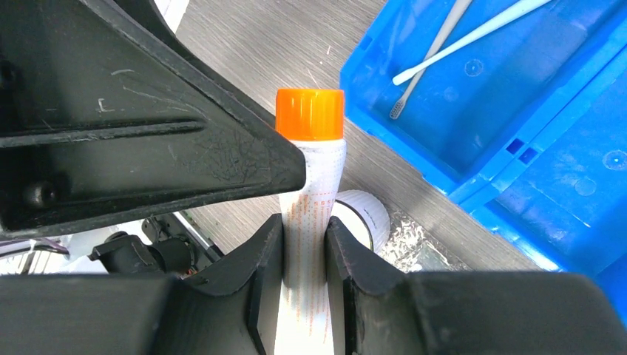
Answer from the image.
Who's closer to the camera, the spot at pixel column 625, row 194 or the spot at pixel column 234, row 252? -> spot at pixel column 234, row 252
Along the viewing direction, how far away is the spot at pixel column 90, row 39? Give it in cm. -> 8.2
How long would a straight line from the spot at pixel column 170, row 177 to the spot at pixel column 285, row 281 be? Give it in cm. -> 6.3
